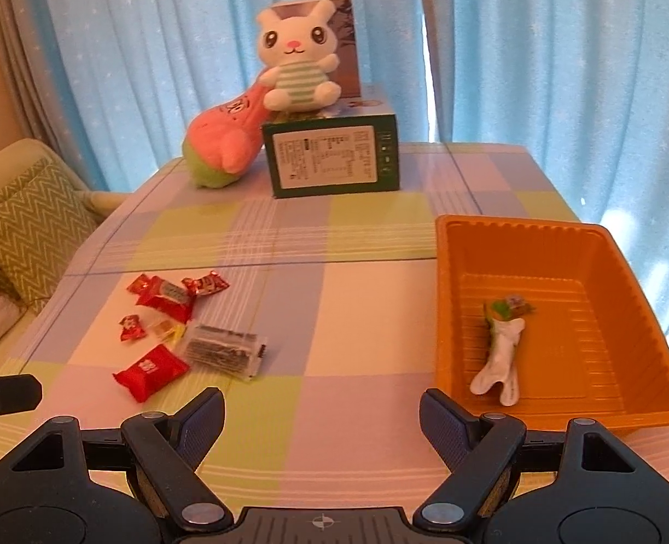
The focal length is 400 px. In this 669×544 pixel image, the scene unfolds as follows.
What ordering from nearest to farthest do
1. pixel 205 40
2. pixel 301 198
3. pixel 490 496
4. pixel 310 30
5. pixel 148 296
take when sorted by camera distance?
pixel 490 496, pixel 148 296, pixel 310 30, pixel 301 198, pixel 205 40

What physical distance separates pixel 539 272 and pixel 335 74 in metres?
0.451

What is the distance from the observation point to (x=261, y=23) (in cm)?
58.0

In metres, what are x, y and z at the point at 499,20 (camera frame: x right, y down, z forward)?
(0.347, -0.532, 0.697)

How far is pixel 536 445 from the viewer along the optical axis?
0.259ft

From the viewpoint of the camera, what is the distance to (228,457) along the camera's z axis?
315 mm

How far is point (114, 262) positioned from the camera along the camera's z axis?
22.49 inches

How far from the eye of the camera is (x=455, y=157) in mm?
744

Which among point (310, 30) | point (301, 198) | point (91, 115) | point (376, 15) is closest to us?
point (310, 30)

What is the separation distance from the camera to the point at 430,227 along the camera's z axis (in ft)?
1.820

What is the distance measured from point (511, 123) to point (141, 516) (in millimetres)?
945

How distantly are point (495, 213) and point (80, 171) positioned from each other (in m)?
1.508

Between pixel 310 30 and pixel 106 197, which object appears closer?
pixel 310 30

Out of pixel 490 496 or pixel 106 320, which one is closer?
pixel 490 496

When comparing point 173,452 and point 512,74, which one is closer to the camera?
point 173,452

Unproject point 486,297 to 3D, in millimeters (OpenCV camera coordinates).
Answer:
(168, 26, 434)

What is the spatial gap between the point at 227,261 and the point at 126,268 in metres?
0.165

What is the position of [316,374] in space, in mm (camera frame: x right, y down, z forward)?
(-16, 96, 380)

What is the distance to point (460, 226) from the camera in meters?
0.447

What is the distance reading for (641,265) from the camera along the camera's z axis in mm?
833

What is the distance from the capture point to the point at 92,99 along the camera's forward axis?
1171 mm

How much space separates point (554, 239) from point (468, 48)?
54.5cm

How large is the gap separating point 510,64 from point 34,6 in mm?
1537
